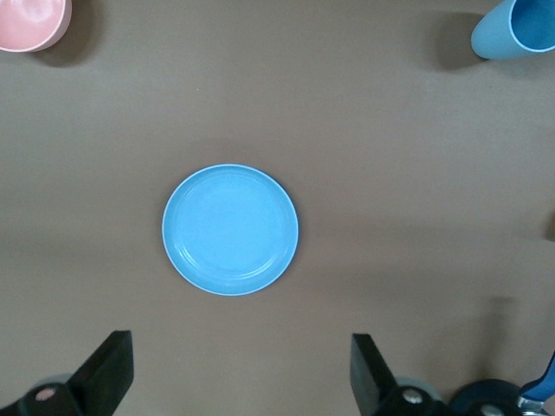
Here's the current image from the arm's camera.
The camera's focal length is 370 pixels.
Need depth of the point at [69, 143] from the camera. 21.0 in.
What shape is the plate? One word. Round
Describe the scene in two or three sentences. A blue plate lies on a plain greyish-brown surface, seen from above. Part of a pink dish shows in the top left corner and a blue cup in the top right. Black gripper parts reach in along the bottom edge.
Pick the nearer of the blue plate at [230, 229] and the point at [105, 405]. The point at [105, 405].
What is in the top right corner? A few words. A light blue cup
What's the z-distance of the point at [215, 69] from the camera? 20.4 in.
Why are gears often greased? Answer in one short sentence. Grease reduces friction and wear between the teeth.
